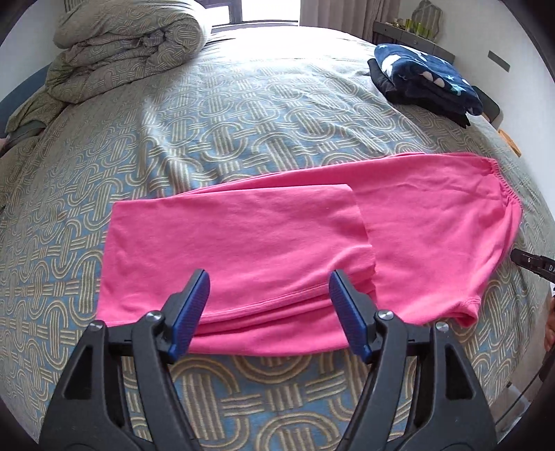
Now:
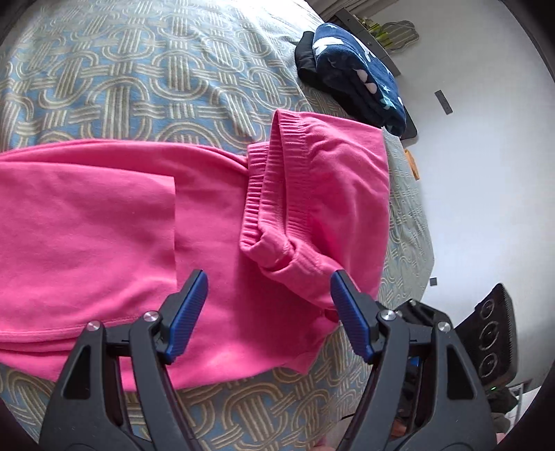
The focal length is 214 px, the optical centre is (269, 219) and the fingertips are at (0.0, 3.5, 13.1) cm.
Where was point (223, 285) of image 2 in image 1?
[401, 251]
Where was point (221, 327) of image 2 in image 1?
[405, 285]
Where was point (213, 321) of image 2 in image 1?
[397, 280]
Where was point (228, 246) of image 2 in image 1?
[397, 224]
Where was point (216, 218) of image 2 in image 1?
[382, 207]
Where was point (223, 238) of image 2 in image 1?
[391, 219]
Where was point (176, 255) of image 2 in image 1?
[364, 234]
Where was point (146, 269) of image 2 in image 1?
[347, 242]
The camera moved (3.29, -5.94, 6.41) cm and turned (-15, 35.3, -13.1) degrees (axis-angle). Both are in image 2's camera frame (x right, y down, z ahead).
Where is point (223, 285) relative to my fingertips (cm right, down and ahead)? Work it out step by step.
Same point in image 1: (401, 251)
Lens distortion: too large to triangulate
Depth ≈ 15.8 cm
Right of the camera ≈ -3.6 cm
Down from the camera ≈ 5.1 cm
Offset = (right, down, depth) - fingertips = (-3.6, 5.1, 15.8) - (0.0, 3.5, 13.1) = (-3.6, 1.6, 2.7) cm
Between the fingers? no
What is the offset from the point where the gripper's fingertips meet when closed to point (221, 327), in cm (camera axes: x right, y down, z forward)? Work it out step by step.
Same point in image 1: (405, 285)
Lens distortion: large, but it has little effect on this depth
With the camera's turn undone = (405, 285) rotated by (15, -35.3, 13.1) degrees = (248, 231)
Disparity in y = 231 - 327 = -96 px
Pixels from centre = 231 - 219 = 12 px
Depth = (focal length · move down - pixels from centre · move ahead) / disparity = (214 · (-5.94) - 12 · 6.41) / (-96) = (-1271.16 - 76.92) / (-96) = -1348.08 / (-96) = 14.0 cm
Right of the camera ≈ -3.5 cm
Down from the camera ≈ 7.9 cm
Offset = (right, down, depth) - fingertips = (-3.5, 7.9, 14.0) - (0.0, 3.5, 13.1) = (-3.5, 4.4, 0.9) cm
Between the fingers? no
